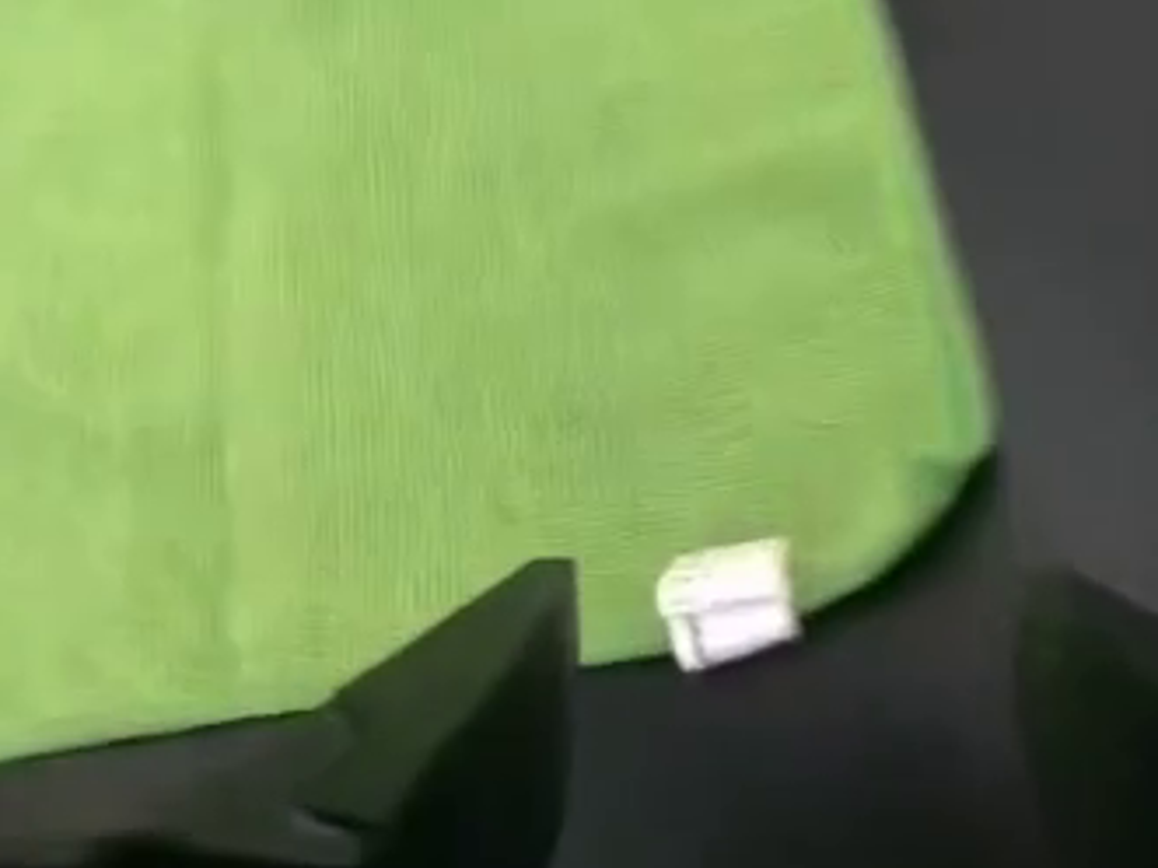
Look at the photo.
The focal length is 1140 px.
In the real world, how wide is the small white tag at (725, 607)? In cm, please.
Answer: Just about 2.4 centimetres.
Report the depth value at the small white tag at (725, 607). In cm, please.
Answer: 19.9 centimetres.
